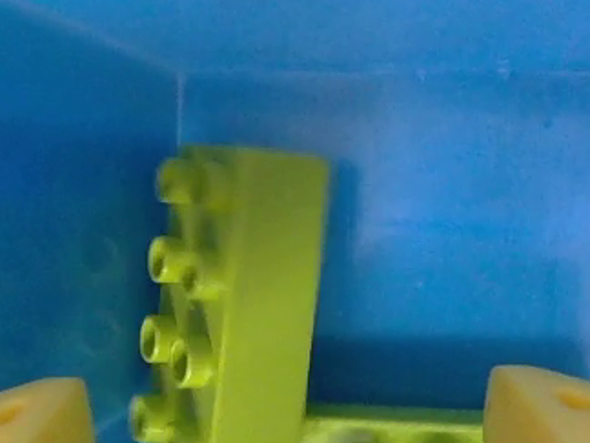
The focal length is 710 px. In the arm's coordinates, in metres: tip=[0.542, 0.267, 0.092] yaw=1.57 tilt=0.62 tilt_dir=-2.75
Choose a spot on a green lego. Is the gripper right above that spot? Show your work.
Green lego: pixel (241, 318)
Where the gripper would land: (360, 334)
Gap right in the image ~ -0.017 m
Gap up in the image ~ 0.008 m
Image right, in the arm's axes = (cos(yaw), sin(yaw)) = (cos(1.57), sin(1.57)) = (0.001, 1.000)
Image up, in the arm's axes = (-sin(yaw), cos(yaw)) = (-1.000, 0.001)
Move = gap right * image right + gap up * image up = -0.017 * (0.001, 1.000) + 0.008 * (-1.000, 0.001) = (-0.008, -0.017) m
Goal = tip + move = (0.542, 0.267) + (-0.008, -0.017) = (0.534, 0.250) m
Length of the move = sqrt((-0.008)**2 + (-0.017)**2) = 0.019 m
Lined up (within 0.02 m)? 0.019 < 0.02, so yes
